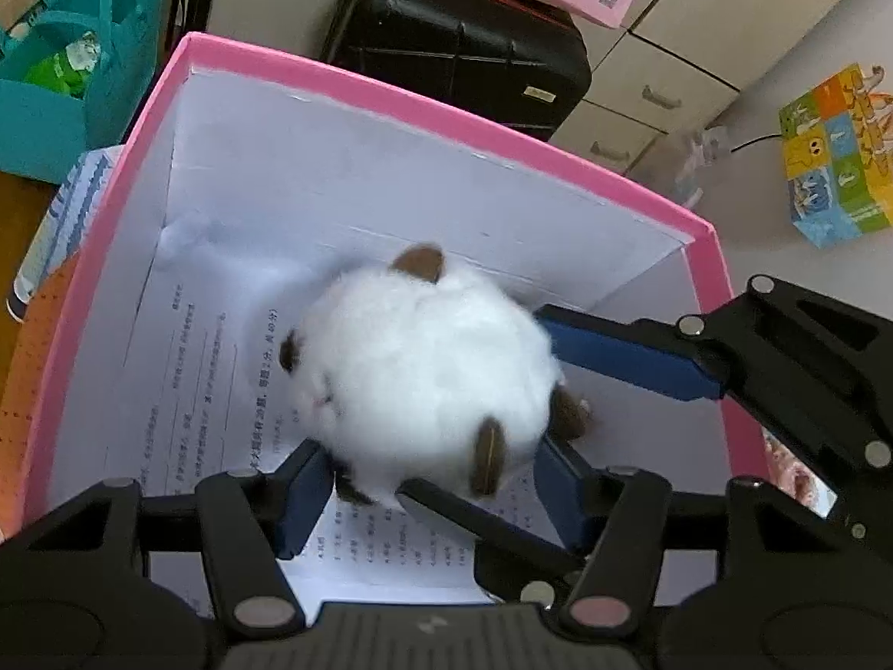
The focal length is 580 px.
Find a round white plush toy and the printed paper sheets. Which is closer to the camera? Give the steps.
Round white plush toy: at (423, 377), depth ~ 12.6 cm
Printed paper sheets: at (208, 392), depth ~ 20.3 cm
Depths: 12.6 < 20.3
Closer: round white plush toy
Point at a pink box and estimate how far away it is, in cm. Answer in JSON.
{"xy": [338, 77], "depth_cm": 15.5}
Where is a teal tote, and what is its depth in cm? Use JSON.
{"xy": [62, 62], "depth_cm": 62.5}
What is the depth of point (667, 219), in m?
0.204
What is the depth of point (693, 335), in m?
0.142
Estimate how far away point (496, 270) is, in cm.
22.7
